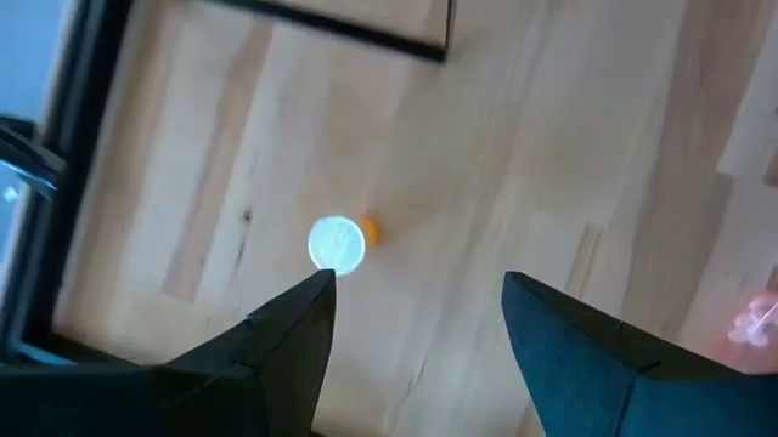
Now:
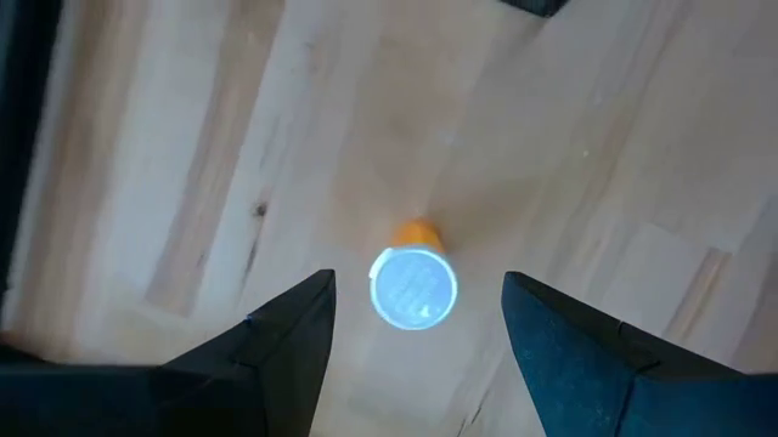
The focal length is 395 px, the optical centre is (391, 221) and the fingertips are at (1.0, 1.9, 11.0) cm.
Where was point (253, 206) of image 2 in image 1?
[241, 214]
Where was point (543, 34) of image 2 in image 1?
[441, 79]
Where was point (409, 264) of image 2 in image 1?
[334, 228]
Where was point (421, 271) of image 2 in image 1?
[341, 233]
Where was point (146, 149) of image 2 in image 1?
[164, 177]
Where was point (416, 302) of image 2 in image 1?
[339, 256]
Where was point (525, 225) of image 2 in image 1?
[441, 215]
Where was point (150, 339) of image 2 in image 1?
[164, 321]
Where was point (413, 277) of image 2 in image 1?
[335, 236]
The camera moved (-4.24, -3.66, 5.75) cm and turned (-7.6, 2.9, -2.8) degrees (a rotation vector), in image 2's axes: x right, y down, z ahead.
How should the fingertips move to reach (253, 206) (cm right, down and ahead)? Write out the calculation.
In image 1: (241, 214)
Lens distortion: small
With the camera's turn undone = (241, 214) rotated by (7.6, -2.9, 2.8) degrees = (217, 152)
Shift in y = 152 - 206 = -54 px
Pixels from centre = 152 - 221 = -69 px
Depth = (focal length * move down - pixels from centre * move ahead) / shift = (395 * (-3.66) - (-69) * 5.75) / (-54) = (-1445.7 - (-396.75)) / (-54) = -1048.95 / (-54) = 19.4 cm
Right of the camera = (x - centre x) * depth / focal length = (253 - 391) * 19.4 / 395 = -6.8 cm
Down from the camera = (y - centre y) * depth / focal length = (206 - 221) * 19.4 / 395 = -0.7 cm
From the fingertips = (right, down, depth) - fingertips = (-6.8, -0.7, 19.4) - (1.0, 1.9, 11.0) = (-7.8, -2.6, 8.4) cm
Between the fingers? no
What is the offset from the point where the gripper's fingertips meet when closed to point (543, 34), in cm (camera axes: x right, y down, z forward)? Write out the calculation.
In image 1: (441, 79)
Lens distortion: small
With the camera's turn undone = (441, 79) rotated by (7.6, -2.9, 2.8) degrees = (432, 20)
Shift in x = 432 - 543 = -111 px
Pixels from centre = 432 - 391 = 41 px
Depth = (focal length * move right - pixels from centre * move ahead) / shift = (395 * (-4.24) - 41 * 5.75) / (-111) = (-1674.8 - 235.75) / (-111) = -1910.55 / (-111) = 17.2 cm
Right of the camera ≈ 6.7 cm
Down from the camera ≈ -8.3 cm
From the fingertips = (right, down, depth) - fingertips = (6.7, -8.3, 17.2) - (1.0, 1.9, 11.0) = (5.7, -10.2, 6.2) cm
Between the fingers? no
